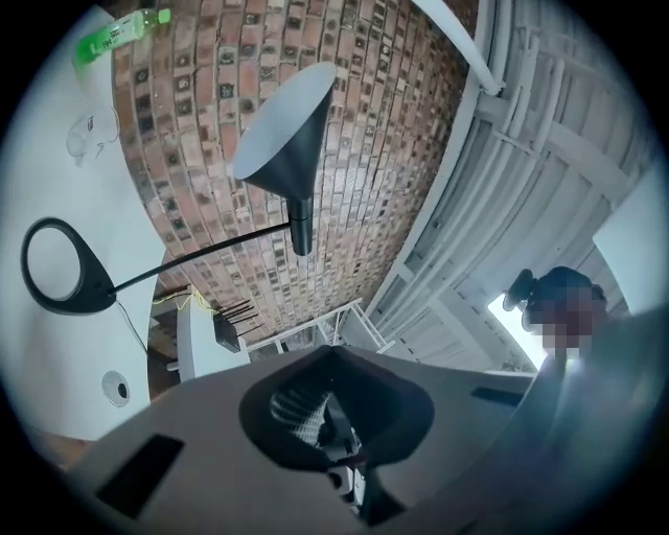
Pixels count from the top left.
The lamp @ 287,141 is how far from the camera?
~0.11 m

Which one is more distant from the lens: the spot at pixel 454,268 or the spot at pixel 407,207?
The spot at pixel 454,268

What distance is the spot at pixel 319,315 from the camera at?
~1.69 m

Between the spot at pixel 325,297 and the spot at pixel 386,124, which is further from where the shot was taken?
The spot at pixel 325,297

